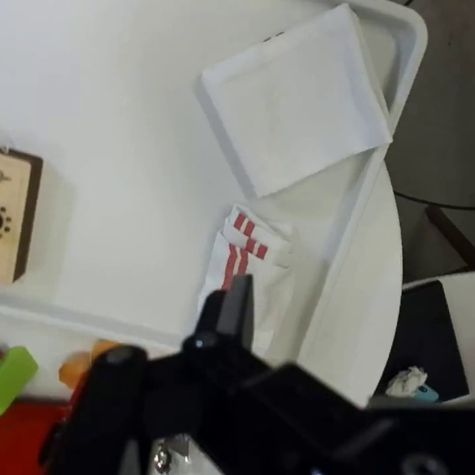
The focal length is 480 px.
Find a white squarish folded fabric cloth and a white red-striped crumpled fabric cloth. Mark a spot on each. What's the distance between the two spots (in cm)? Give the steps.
White squarish folded fabric cloth: pixel (297, 106), depth: about 51.2 cm
White red-striped crumpled fabric cloth: pixel (270, 277), depth: about 55.9 cm
Offset across the image: about 18.7 cm
Depth offset = 55.9 - 51.2 = 4.7 cm
Total distance = sqrt(offset across the image^2 + depth offset^2) = sqrt(18.7^2 + 4.7^2) = 19.3 cm
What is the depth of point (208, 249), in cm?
57.1
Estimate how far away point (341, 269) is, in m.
0.586
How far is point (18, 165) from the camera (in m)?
0.508
